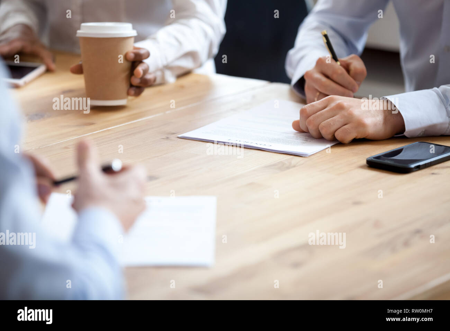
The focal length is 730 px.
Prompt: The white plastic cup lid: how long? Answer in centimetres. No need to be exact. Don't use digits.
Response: Nine centimetres

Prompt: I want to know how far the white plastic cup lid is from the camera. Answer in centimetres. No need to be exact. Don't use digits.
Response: One hundred eleven centimetres

